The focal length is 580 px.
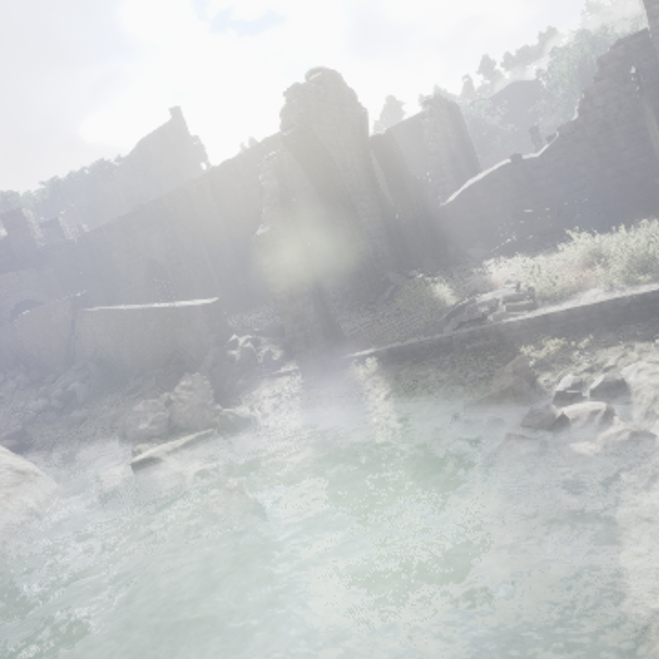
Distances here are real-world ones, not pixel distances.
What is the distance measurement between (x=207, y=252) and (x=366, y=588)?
21755 mm

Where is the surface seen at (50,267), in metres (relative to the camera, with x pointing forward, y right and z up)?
(32.14, -15.71, 3.53)

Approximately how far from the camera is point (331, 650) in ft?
24.8

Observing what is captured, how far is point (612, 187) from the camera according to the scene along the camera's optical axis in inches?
819

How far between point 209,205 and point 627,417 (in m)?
23.0

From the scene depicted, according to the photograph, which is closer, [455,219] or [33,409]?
[33,409]

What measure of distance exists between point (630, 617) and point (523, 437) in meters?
2.87

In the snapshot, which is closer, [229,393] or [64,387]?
[229,393]

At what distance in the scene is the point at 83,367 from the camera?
21.0 metres

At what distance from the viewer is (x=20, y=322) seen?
74.8 ft

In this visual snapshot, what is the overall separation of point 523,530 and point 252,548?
13.2 ft

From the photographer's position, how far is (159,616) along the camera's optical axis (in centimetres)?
907

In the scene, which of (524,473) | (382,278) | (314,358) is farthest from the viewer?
(382,278)

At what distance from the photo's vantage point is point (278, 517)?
10.5 m

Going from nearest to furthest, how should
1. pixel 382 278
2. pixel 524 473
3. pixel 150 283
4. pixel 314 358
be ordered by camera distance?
pixel 524 473 → pixel 314 358 → pixel 382 278 → pixel 150 283

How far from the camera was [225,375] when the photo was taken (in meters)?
16.5

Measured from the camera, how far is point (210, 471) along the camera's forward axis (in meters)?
12.5

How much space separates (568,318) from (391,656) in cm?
708

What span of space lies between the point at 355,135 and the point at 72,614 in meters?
16.1

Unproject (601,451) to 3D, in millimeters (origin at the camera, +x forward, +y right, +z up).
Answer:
(7881, 3570, -1598)

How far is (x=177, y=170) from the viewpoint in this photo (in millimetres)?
65034

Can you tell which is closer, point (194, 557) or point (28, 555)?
point (194, 557)

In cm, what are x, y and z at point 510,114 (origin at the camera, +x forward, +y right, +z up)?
(6120, 1878, 2259)
